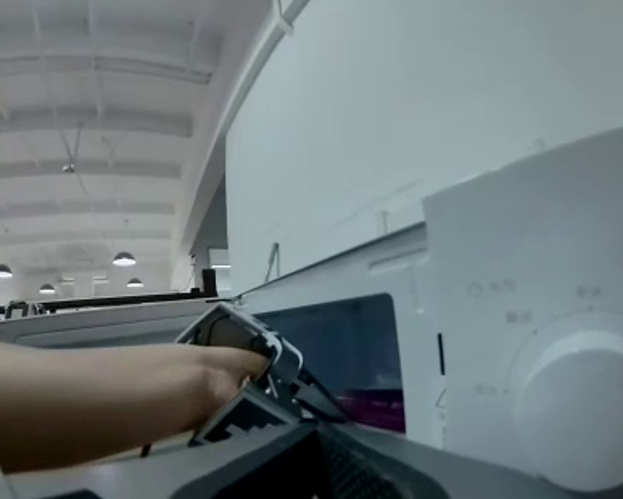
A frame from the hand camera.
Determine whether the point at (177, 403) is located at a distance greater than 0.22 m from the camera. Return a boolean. false
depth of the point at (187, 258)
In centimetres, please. 517.9 cm
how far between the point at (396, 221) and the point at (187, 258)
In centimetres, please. 552.0 cm
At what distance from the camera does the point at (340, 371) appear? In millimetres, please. 425 mm
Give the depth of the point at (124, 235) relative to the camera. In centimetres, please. 575.0 cm
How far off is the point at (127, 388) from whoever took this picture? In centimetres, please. 11.6 cm
